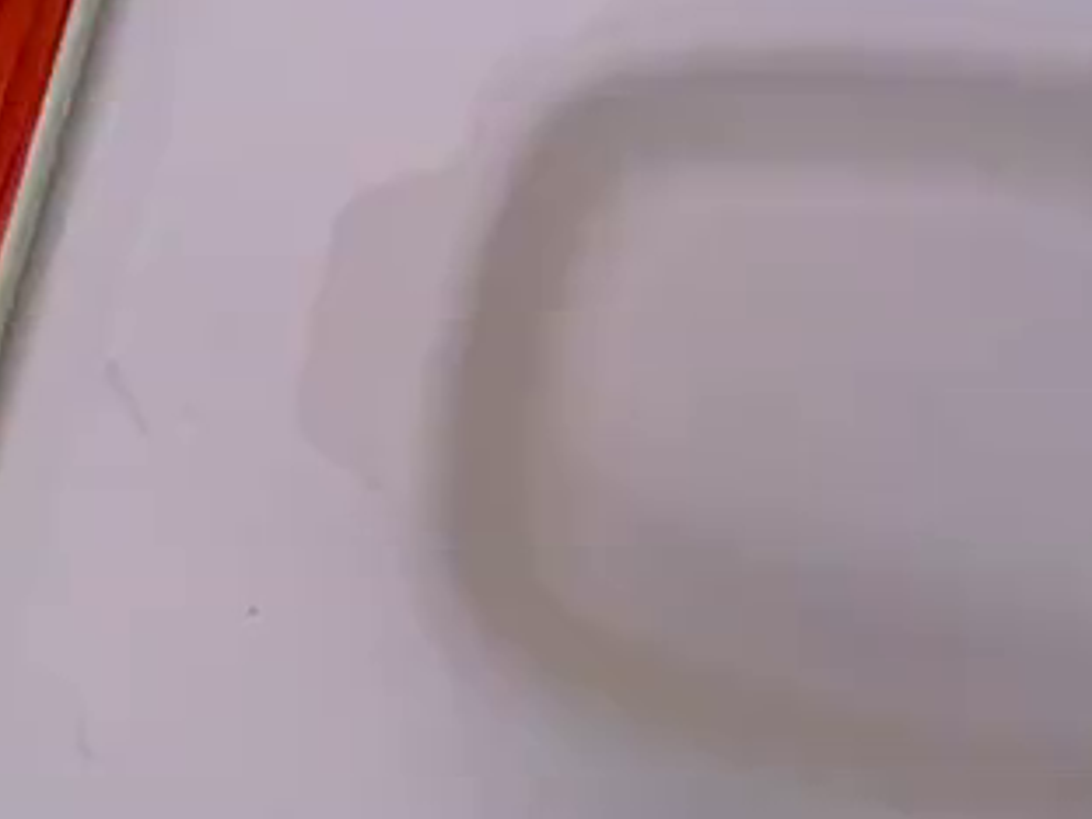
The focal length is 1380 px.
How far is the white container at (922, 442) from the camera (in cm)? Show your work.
Physical size ≈ 14.8 cm
Edge pixels: (925, 796), (1000, 68)
Size in the image = √((1000 − 925)² + (796 − 68)²) = 732 px
Distance from the camera = focal length × physical size / size in the image = 1380 × 14.8 / 732 = 27.9 cm
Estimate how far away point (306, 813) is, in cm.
30.4
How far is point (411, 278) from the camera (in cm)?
31.0
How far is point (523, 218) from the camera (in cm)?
28.8
